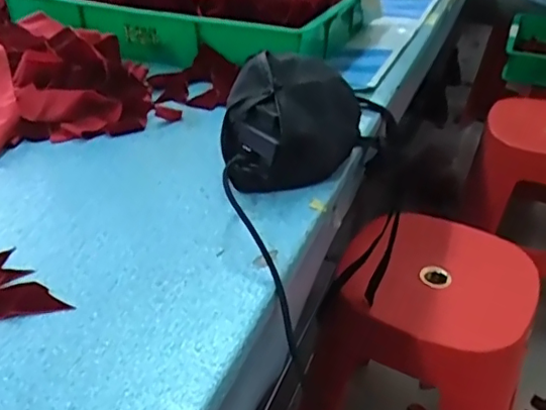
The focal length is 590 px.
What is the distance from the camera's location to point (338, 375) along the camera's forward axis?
3.986 feet

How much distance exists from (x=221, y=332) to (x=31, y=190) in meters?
0.289

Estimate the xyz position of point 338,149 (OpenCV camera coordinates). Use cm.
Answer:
(7.1, -6.0, 63.7)

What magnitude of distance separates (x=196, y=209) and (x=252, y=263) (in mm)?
103

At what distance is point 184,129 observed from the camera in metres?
0.720

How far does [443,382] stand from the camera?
0.834 meters

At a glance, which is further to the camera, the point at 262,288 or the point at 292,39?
the point at 292,39

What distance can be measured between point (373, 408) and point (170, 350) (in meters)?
0.912

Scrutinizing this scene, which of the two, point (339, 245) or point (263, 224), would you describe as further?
point (339, 245)

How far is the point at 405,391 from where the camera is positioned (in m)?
1.225

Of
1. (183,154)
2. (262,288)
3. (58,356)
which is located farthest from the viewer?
(183,154)

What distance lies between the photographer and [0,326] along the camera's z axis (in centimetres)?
44.1

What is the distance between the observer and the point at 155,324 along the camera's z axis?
1.456ft

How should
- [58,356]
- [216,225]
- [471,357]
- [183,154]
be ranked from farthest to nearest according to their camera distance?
[471,357]
[183,154]
[216,225]
[58,356]

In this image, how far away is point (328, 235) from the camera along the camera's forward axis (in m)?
0.628

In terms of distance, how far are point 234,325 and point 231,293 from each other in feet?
0.110

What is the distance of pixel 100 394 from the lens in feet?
1.285

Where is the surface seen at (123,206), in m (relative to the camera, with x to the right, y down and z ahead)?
(-0.146, 0.001, 0.574)

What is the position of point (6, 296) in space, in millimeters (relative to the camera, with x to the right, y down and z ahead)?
(-210, 72, 462)

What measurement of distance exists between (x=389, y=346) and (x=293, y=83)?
1.352 ft

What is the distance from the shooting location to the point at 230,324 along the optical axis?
44.5 centimetres

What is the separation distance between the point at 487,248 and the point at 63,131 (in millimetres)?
654

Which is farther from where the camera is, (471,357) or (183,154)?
(471,357)
